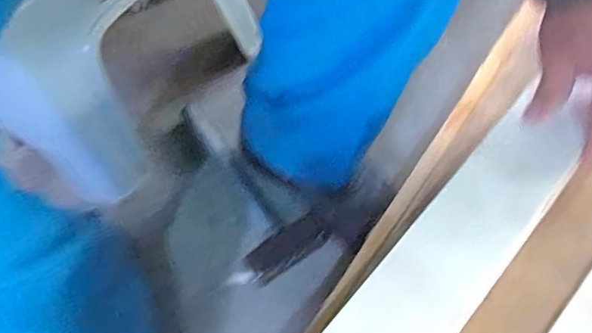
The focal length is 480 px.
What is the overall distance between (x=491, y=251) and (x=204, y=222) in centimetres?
40.1

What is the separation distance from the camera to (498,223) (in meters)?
0.362

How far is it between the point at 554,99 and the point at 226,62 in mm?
493

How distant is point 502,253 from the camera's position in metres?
0.352

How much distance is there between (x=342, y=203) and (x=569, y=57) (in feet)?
1.036

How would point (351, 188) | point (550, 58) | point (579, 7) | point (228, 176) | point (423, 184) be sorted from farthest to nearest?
point (228, 176) > point (351, 188) > point (423, 184) > point (550, 58) > point (579, 7)

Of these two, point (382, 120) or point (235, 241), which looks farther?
point (235, 241)

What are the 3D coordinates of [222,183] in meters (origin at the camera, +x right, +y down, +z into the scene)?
(-0.095, 0.022, 0.670)

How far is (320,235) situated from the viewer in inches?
23.63

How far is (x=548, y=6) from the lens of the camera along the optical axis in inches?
14.45

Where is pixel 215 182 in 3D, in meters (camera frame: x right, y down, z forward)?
(-0.106, 0.020, 0.676)

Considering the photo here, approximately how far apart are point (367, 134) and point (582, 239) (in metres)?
0.218

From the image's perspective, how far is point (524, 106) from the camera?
391mm

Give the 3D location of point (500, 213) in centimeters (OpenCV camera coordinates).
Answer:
(16.1, 3.7, 36.5)

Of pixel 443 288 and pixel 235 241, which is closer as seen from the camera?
pixel 443 288

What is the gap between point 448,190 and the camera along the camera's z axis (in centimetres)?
38.4

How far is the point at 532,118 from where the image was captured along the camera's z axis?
0.398 metres

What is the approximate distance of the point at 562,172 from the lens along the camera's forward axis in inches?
14.20

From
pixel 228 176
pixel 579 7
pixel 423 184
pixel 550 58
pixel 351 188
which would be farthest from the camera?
pixel 228 176

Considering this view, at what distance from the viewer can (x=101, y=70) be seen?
556 millimetres

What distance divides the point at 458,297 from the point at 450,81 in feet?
1.343

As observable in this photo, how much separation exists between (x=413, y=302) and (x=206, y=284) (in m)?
0.325
